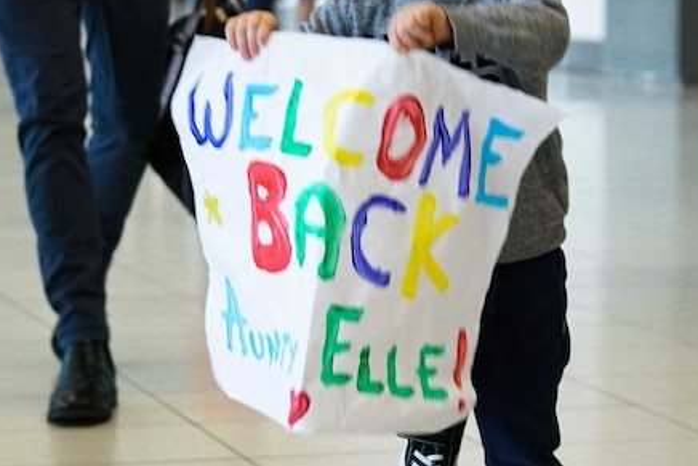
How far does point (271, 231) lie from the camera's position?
448 centimetres

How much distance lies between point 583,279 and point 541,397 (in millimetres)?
5729

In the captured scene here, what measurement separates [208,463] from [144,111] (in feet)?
4.57

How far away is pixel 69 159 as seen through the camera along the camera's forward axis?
7.62m

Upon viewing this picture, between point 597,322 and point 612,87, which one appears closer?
point 597,322

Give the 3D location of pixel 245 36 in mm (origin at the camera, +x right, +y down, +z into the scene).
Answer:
(-135, -257, 4591)

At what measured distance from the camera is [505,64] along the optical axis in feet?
15.0

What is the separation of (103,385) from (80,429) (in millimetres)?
229

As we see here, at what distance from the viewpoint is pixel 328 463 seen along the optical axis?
22.2 feet

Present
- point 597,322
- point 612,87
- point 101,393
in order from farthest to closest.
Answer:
point 612,87 → point 597,322 → point 101,393

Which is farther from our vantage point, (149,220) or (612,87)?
(612,87)

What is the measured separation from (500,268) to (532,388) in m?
0.18

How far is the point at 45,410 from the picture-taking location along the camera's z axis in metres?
7.51

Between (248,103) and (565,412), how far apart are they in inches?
121

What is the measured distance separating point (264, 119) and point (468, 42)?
303 mm

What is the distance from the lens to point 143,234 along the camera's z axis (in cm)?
1209

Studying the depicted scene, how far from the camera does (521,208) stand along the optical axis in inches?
185

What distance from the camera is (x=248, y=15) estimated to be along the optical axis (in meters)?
4.70

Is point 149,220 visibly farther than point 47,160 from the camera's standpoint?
Yes

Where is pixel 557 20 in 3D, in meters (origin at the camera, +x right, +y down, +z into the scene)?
(0.27, -0.28, 4.58)

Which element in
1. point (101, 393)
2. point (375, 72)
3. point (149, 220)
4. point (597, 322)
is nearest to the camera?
point (375, 72)

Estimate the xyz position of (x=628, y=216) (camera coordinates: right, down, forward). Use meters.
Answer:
(1.01, -0.06, 12.73)

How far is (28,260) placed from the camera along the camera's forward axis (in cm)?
1095
